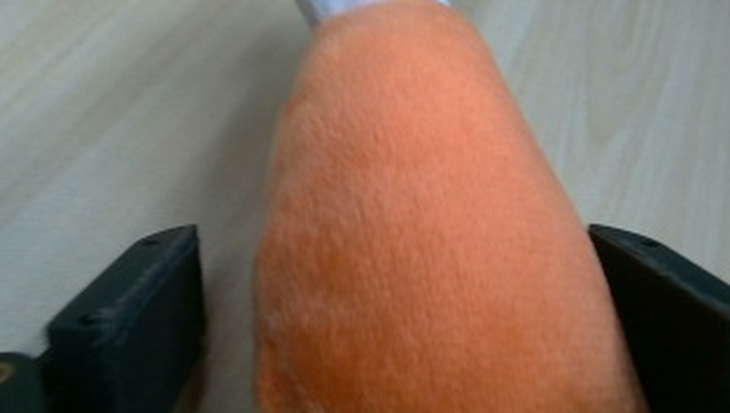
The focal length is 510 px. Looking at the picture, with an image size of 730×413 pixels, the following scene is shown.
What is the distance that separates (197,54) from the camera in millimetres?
136

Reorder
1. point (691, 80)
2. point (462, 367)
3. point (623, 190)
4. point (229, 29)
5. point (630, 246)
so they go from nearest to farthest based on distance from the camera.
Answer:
point (462, 367) < point (630, 246) < point (229, 29) < point (623, 190) < point (691, 80)

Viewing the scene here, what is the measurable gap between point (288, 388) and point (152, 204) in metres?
0.067

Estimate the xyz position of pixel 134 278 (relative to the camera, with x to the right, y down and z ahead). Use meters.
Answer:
(-0.033, 0.010, 0.071)

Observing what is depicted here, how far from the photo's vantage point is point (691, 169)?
183 mm

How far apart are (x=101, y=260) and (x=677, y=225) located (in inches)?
6.70

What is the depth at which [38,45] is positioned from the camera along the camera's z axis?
12.2cm

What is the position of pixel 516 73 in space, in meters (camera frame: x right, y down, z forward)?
(0.051, -0.045, 0.176)

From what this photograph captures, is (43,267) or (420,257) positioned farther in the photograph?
(43,267)

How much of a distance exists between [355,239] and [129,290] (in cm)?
3.2

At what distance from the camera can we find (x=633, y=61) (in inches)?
7.93

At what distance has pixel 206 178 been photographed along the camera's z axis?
12.1cm

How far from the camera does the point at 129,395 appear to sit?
0.063 meters

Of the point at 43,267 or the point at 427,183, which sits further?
the point at 43,267

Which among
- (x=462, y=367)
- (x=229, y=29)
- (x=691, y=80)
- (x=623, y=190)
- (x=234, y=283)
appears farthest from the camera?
(x=691, y=80)

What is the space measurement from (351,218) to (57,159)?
0.081 meters

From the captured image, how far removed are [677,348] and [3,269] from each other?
0.394 ft

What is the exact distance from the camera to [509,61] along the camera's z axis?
17.7cm

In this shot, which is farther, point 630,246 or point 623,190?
point 623,190

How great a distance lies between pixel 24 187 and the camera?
106mm

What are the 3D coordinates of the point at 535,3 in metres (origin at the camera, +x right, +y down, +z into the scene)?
(0.065, -0.077, 0.198)

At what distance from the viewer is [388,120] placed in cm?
7.4
